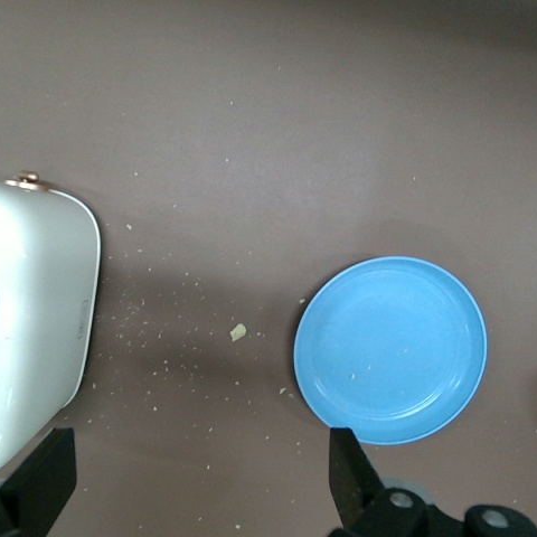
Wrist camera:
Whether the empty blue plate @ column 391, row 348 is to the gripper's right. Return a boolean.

true

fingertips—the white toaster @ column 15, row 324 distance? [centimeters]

Estimated at 19.3 cm.

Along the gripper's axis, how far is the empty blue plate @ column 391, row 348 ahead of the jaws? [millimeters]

That'd be 295 mm.

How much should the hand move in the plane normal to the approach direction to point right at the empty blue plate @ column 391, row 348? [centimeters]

Move the gripper 18.0 cm right and 4.4 cm down.

